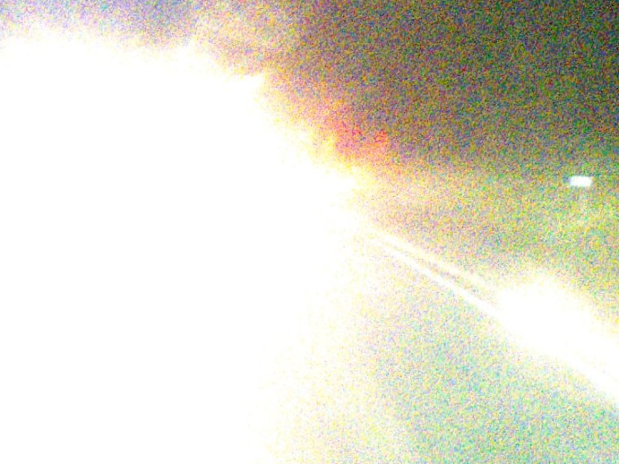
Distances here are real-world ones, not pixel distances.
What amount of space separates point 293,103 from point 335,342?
12.0m

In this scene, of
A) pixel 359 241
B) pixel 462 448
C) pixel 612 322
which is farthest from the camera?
pixel 359 241

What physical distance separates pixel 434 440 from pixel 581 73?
27.3 m

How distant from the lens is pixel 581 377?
10.3 m

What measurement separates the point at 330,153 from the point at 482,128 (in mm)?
17659

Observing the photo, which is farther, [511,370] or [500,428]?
[511,370]

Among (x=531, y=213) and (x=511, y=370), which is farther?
(x=531, y=213)

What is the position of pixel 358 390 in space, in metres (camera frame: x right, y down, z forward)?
(0.32, 0.96, 9.24)

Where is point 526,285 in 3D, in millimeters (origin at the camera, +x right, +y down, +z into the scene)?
(2232, 518, 14855)

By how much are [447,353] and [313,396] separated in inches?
75.4

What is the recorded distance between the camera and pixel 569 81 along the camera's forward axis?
1322 inches

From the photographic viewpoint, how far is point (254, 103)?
23.2 metres

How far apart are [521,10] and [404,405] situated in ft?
101

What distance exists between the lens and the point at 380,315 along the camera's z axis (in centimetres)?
1316

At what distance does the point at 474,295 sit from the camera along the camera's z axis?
51.6 feet

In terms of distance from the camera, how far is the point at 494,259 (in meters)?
17.6

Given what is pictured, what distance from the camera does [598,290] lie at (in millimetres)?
12911

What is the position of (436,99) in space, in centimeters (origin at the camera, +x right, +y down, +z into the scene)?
(416, -411, 4698)

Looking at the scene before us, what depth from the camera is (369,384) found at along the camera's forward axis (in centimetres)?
956

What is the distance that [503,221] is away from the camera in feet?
81.5

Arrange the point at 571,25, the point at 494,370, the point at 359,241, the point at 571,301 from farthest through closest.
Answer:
the point at 571,25, the point at 359,241, the point at 571,301, the point at 494,370

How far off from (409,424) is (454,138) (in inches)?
1553

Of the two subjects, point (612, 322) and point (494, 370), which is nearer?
point (494, 370)
